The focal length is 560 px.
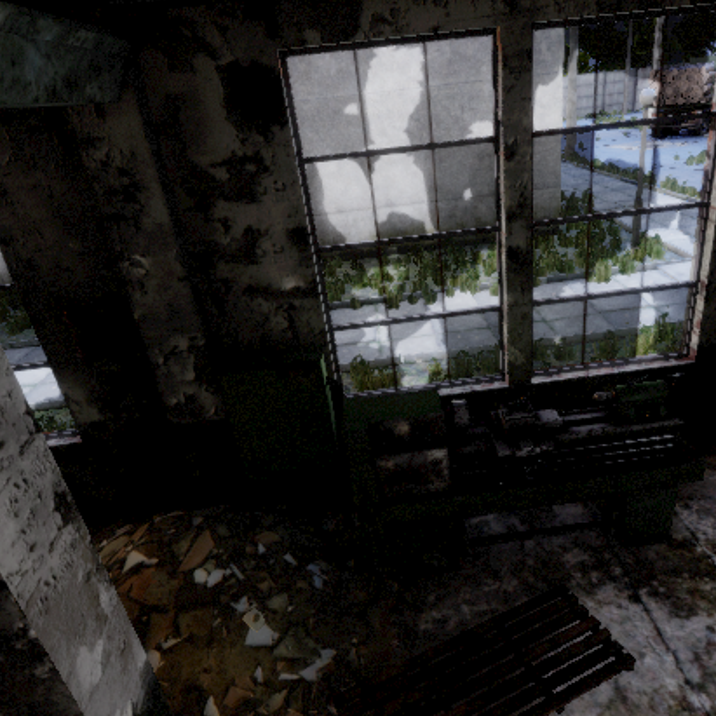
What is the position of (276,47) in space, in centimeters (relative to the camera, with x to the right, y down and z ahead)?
(-59, -235, 439)

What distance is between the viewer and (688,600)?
13.6ft

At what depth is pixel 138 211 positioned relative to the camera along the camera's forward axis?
15.3ft

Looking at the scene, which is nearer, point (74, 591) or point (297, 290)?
point (74, 591)

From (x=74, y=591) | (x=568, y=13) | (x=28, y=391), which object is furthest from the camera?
(x=28, y=391)

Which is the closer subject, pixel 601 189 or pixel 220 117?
pixel 220 117

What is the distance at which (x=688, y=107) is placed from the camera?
94.8 ft

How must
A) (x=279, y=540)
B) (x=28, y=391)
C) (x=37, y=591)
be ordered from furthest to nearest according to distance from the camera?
(x=28, y=391), (x=279, y=540), (x=37, y=591)

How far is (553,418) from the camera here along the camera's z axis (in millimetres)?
4334

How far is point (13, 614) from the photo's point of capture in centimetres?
233

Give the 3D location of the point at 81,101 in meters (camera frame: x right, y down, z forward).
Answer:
(-1.71, -1.60, 3.73)

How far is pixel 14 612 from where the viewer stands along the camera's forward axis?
2.33 m

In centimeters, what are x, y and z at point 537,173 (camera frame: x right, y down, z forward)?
(473, -480, 1427)

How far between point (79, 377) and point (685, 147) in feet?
102

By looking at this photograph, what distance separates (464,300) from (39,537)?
375 inches

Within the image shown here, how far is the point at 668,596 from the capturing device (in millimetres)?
4195

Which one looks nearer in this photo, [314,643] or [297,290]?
[314,643]

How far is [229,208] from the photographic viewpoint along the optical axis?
4.88m

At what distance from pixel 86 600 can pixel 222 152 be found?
3432mm

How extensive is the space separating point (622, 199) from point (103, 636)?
19.4 m

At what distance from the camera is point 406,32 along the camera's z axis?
14.2ft

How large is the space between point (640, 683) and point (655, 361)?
3.21 m

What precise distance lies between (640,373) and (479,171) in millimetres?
10041
